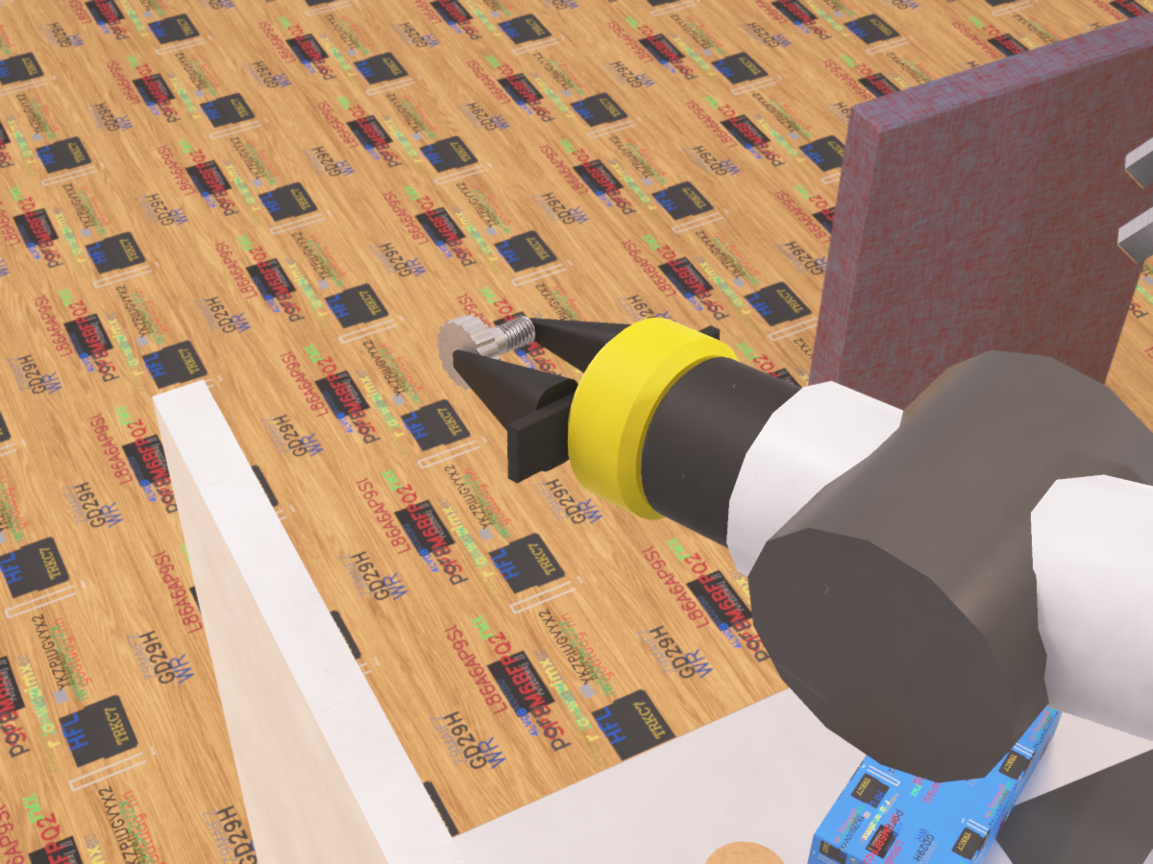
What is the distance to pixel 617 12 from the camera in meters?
3.207

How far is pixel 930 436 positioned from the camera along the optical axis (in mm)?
539

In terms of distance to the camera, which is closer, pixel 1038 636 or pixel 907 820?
pixel 1038 636

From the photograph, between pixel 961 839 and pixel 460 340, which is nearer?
pixel 460 340

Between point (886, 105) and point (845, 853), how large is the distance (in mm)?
1155

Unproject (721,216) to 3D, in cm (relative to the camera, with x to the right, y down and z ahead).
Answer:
(23.6, -35.2, 277.7)

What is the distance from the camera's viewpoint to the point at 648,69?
3073 millimetres

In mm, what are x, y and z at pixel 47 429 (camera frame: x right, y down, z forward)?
(-749, -3, 2414)

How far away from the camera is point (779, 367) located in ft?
8.290

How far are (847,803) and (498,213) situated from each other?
77.87 inches

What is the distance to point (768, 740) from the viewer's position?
97.3cm

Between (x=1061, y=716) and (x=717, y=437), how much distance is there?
1.615ft

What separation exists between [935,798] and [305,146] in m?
2.208

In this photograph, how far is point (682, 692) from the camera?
2.110 metres

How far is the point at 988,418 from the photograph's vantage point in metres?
0.537

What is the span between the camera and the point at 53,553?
2.253m

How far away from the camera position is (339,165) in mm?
2858

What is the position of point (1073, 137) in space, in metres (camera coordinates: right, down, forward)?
(0.583, -0.345, 1.997)

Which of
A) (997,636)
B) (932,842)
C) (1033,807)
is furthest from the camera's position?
(1033,807)

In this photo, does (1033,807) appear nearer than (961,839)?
No

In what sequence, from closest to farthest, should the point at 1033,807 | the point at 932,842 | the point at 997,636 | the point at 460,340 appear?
the point at 997,636 → the point at 460,340 → the point at 932,842 → the point at 1033,807

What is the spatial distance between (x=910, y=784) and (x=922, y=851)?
4.0cm

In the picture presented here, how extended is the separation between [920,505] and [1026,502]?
3.3cm
